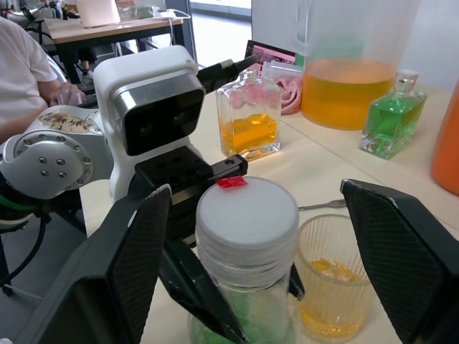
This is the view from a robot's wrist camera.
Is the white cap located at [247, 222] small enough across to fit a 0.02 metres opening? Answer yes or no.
No.
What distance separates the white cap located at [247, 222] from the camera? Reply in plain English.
Estimated at 0.099 metres.
